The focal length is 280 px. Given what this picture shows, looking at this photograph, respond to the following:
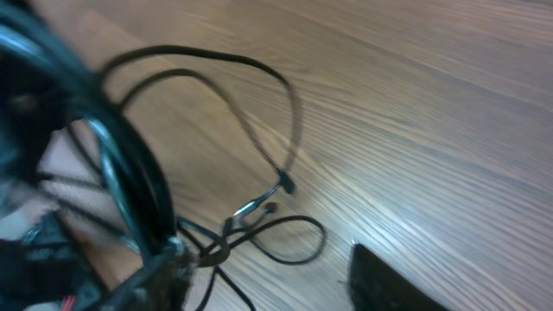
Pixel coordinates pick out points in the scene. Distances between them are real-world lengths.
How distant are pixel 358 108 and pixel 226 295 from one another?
13.27 inches

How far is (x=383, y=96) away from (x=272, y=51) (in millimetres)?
217

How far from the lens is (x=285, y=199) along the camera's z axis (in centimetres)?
41.7

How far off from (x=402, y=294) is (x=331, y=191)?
1.130 feet

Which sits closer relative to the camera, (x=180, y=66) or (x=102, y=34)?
(x=180, y=66)

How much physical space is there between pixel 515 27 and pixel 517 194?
0.248m

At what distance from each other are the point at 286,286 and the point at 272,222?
8.8cm

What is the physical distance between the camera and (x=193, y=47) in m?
0.581

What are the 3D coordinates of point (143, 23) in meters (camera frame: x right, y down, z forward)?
(-0.309, -0.308, 0.658)

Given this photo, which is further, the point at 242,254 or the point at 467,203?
the point at 242,254

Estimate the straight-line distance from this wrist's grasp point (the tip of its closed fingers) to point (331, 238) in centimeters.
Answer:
30.7

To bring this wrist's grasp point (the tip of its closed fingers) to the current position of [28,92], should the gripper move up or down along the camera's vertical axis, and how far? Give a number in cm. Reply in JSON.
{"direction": "up", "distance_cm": 6.2}

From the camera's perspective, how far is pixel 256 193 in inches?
17.10

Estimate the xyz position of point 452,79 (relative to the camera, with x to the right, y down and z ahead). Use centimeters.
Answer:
(25.8, -10.8, 40.3)

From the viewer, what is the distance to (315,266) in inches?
14.77

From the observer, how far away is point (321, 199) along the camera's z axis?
402mm

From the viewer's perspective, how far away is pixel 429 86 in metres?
0.410

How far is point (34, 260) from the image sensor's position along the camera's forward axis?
0.381 m

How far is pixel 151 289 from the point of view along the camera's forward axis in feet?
0.209

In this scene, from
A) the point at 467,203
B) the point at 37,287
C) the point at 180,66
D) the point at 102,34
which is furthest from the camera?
the point at 102,34

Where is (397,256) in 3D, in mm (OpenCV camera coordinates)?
(156, 128, 351)

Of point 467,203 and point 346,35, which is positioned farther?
point 346,35

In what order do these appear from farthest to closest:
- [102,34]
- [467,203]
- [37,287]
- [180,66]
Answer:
[102,34] → [180,66] → [37,287] → [467,203]

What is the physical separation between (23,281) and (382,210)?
0.468 metres

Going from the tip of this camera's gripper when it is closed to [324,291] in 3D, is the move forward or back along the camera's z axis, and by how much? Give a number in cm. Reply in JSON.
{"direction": "forward", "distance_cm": 26.7}

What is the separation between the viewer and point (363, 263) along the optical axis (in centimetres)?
8.1

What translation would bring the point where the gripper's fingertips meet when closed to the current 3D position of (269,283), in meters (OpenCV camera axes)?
(-0.006, 0.144, 0.290)
